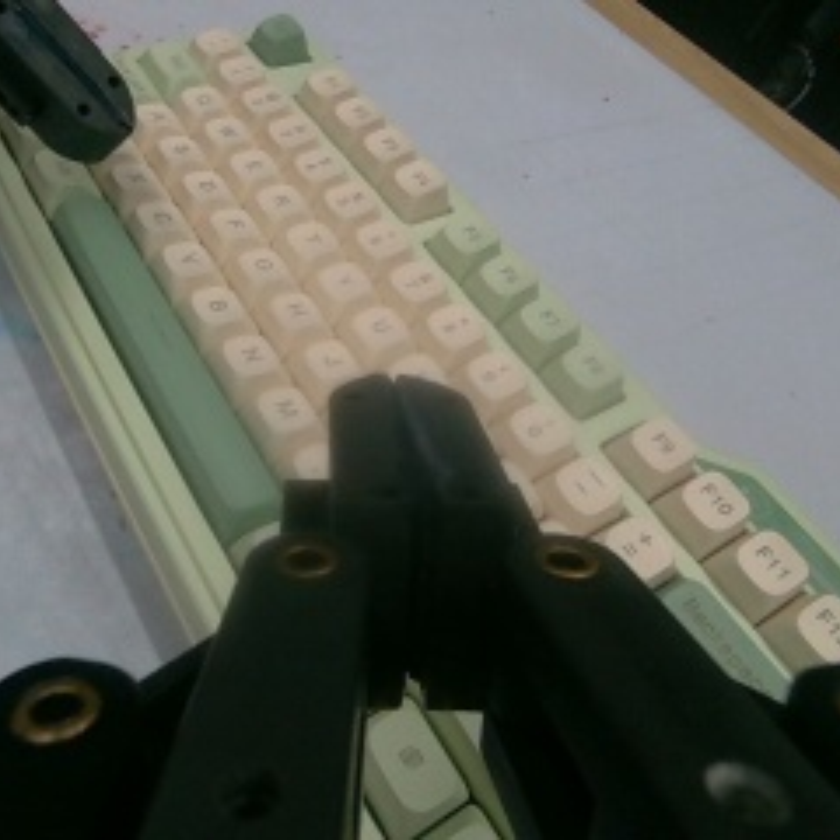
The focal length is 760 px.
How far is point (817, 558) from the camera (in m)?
0.19
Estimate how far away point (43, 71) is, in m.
0.19
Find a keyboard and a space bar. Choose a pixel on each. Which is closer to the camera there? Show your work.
Keyboard: pixel (253, 264), depth ≈ 21.8 cm
Space bar: pixel (225, 474), depth ≈ 17.7 cm
Depths: 17.7 < 21.8
Closer: space bar
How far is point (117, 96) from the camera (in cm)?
19.9
